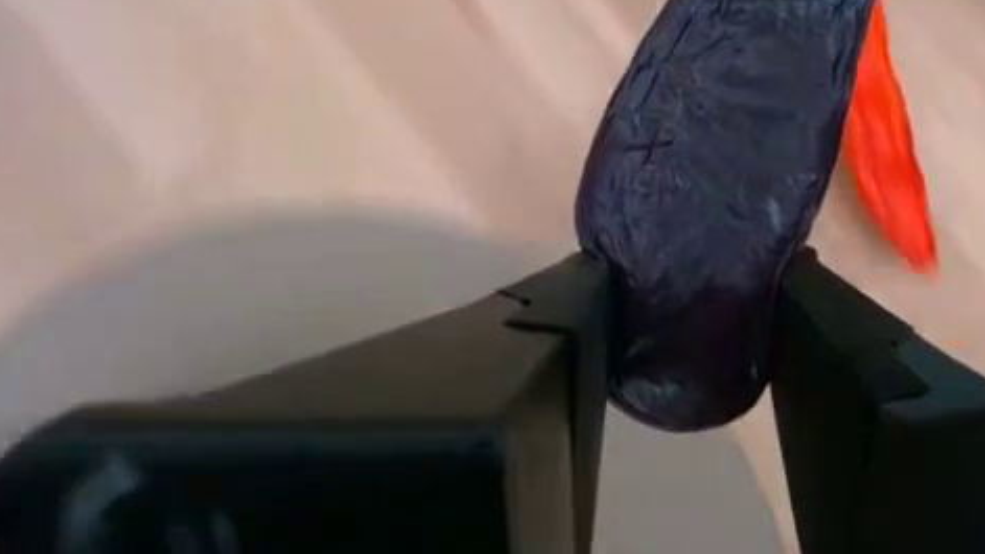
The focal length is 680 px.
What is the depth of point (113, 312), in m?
0.260
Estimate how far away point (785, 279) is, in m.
0.094
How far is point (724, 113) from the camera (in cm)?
10.0
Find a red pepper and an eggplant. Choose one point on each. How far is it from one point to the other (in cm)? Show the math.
Red pepper: at (879, 143), depth ≈ 24.3 cm
Eggplant: at (718, 139), depth ≈ 10.0 cm
Offset across the image ≈ 8.7 cm
Depth offset = 24.3 - 10.0 = 14.3 cm
Total distance = sqrt(offset across the image^2 + depth offset^2) = sqrt(8.7^2 + 14.3^2) = 16.7 cm
